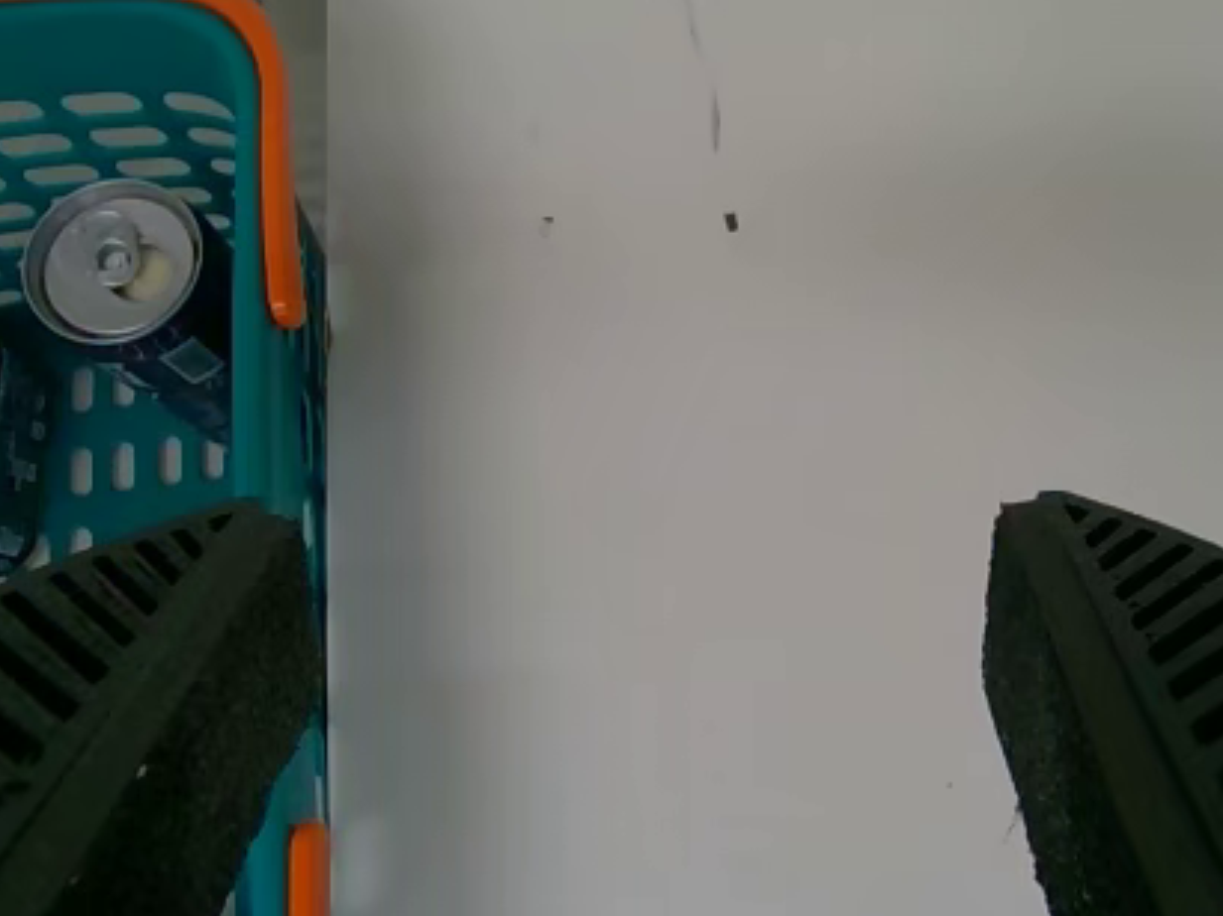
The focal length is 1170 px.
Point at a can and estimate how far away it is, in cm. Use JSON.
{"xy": [123, 266], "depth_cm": 34.8}
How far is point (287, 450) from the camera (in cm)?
29.4
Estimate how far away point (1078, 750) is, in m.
0.088
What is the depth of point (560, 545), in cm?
34.1
